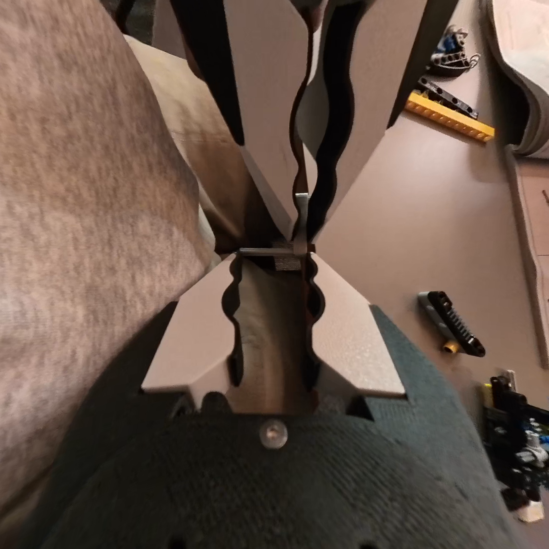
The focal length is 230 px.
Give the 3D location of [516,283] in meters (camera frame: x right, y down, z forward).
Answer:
(0.205, 0.007, 0.195)

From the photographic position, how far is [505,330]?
18.7 cm

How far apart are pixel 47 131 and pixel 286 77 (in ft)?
0.288

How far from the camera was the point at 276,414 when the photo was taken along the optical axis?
0.176 ft

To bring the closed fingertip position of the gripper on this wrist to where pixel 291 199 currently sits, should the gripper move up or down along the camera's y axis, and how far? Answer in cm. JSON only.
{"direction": "up", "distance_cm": 2.1}

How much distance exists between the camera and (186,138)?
197 mm

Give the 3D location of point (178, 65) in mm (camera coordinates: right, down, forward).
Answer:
(-88, -191, 211)

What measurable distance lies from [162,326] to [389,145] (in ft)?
0.673

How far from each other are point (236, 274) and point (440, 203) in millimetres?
179

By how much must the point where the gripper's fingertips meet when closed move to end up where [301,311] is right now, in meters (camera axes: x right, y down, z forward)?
(0.019, 0.041, 0.012)

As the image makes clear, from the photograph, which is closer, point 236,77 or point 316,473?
point 316,473

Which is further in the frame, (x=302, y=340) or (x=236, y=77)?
(x=302, y=340)

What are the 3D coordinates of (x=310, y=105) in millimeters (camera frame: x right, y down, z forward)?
(19, -87, 118)

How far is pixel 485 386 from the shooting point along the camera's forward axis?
17.3 centimetres

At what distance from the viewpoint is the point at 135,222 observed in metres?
0.097

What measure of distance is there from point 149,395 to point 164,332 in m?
0.022

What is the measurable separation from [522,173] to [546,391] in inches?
7.37

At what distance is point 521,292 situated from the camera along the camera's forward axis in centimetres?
19.6

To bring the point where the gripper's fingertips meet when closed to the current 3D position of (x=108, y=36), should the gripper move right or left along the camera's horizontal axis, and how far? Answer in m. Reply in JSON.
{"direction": "left", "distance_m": 0.067}

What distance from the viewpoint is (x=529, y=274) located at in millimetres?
198

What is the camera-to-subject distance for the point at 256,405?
0.489 ft

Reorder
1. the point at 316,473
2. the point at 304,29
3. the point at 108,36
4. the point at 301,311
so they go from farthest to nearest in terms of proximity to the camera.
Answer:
the point at 301,311
the point at 108,36
the point at 304,29
the point at 316,473

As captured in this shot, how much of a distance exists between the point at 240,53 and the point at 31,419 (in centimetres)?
13.3

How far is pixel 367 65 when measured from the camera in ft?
0.262

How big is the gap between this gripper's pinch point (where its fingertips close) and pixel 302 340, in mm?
67

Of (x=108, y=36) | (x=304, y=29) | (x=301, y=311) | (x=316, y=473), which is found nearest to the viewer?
(x=316, y=473)

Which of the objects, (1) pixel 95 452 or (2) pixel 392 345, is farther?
(2) pixel 392 345
